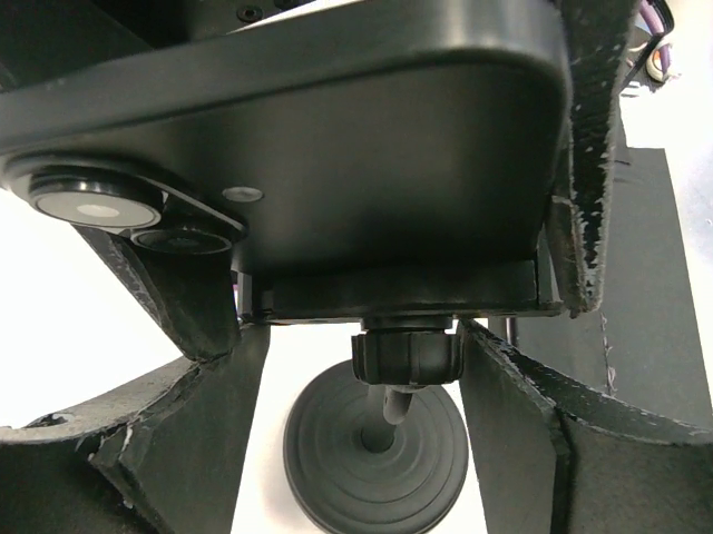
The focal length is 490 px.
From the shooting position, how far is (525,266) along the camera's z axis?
0.346 ft

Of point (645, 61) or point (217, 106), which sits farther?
point (645, 61)

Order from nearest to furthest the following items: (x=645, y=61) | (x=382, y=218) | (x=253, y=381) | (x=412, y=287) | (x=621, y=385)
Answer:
(x=382, y=218), (x=412, y=287), (x=253, y=381), (x=621, y=385), (x=645, y=61)

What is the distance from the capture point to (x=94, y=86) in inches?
2.43

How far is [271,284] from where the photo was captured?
0.394 feet

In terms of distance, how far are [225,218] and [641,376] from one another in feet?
1.10

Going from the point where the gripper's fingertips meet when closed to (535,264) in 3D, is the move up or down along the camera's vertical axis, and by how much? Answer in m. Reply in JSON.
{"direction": "up", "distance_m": 0.020}

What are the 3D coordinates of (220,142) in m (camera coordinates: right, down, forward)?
(-0.018, -0.016, 0.064)

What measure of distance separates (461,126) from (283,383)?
292 mm

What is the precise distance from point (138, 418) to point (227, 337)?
0.139 ft

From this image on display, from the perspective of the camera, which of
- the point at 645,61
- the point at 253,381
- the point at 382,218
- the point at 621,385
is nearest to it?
the point at 382,218

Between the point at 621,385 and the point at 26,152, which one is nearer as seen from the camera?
the point at 26,152

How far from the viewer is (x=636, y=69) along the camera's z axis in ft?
1.32

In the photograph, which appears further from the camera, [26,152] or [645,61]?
[645,61]

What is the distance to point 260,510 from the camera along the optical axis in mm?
300

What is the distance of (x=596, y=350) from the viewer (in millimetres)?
332

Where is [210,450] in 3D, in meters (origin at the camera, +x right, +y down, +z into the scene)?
(-0.031, 0.038, 0.101)

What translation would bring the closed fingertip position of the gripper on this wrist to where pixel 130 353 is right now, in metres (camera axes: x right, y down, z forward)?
(-0.158, 0.041, 0.189)

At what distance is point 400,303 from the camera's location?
0.11 m

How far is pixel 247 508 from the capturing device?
30.0 centimetres

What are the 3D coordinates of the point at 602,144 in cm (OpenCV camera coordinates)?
(3.3, -1.6, 6.4)

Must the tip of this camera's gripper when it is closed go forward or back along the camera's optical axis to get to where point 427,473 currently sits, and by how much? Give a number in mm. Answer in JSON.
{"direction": "forward", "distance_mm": 138}

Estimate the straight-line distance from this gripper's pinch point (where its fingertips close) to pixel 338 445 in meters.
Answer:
0.17

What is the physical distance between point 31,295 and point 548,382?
38.1cm

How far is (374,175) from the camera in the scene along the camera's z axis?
7.2cm

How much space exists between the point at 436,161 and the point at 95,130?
0.04 meters

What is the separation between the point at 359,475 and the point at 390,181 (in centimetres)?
25.4
